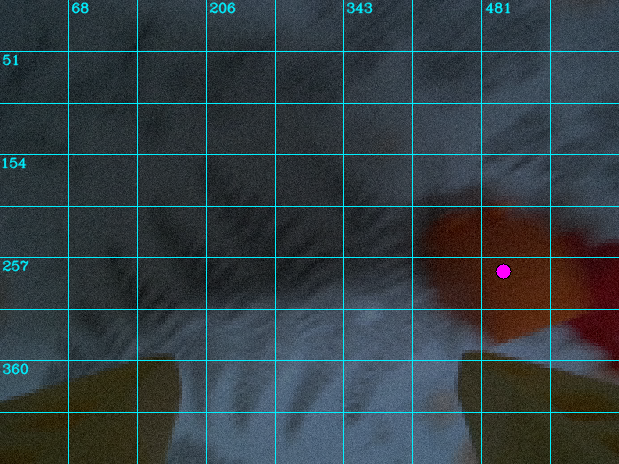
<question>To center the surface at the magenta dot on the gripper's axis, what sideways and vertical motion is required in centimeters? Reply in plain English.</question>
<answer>Relative to where the gripper currently aims, the surface at the magenta dot lies 5.4 cm right and 1.4 cm up.</answer>
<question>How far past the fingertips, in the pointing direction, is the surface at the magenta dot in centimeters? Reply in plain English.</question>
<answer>For the fingertips to be even with the surface at the magenta dot, the arm must advance 2.5 cm.</answer>
